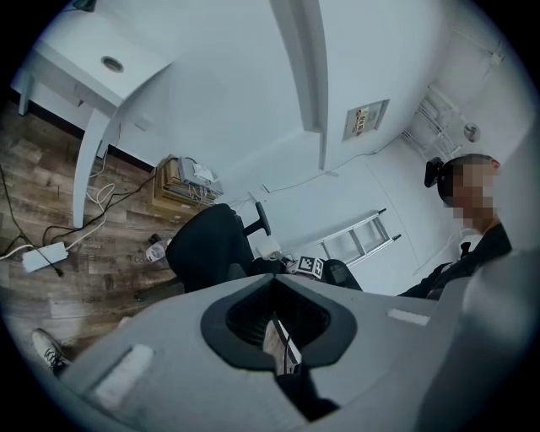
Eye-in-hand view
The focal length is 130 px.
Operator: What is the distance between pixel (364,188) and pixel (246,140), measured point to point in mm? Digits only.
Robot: 1500
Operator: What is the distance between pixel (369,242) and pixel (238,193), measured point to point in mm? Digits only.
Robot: 1684
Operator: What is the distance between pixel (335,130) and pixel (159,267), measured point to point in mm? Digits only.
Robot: 1688
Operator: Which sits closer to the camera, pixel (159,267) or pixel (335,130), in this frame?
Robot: pixel (159,267)
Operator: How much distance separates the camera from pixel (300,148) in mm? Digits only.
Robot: 1169
